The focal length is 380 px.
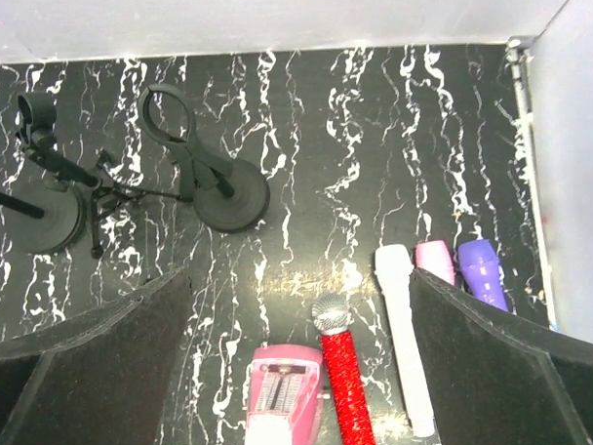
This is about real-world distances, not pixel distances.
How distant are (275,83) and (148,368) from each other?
550mm

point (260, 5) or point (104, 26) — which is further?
point (104, 26)

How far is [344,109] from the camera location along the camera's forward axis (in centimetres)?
57.9

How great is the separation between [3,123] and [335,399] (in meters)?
0.650

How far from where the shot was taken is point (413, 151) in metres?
0.559

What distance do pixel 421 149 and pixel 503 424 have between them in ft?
1.713

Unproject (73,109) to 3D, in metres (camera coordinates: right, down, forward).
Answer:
(-0.352, -0.178, 0.606)

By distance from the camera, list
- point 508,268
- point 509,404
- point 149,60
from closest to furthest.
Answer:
point 509,404, point 508,268, point 149,60

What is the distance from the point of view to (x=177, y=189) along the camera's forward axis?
0.567m

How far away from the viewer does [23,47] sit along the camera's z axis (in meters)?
0.600

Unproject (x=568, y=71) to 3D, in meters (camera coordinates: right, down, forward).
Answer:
(0.369, -0.205, 0.511)

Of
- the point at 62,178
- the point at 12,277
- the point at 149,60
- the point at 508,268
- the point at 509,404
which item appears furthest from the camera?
the point at 149,60

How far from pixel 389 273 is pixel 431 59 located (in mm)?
348

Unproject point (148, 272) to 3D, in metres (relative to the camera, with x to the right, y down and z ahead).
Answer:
(-0.209, 0.071, 0.542)

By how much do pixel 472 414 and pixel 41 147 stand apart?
1.293 ft

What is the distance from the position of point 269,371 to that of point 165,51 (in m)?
0.507

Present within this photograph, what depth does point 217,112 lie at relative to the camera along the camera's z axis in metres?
0.590

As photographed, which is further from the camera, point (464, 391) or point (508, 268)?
point (508, 268)

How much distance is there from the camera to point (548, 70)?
552 millimetres

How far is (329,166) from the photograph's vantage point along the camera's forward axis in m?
0.561

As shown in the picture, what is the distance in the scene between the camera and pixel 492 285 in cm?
47.3

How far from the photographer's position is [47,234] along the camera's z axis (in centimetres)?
54.8

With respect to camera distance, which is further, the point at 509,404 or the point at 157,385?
the point at 157,385
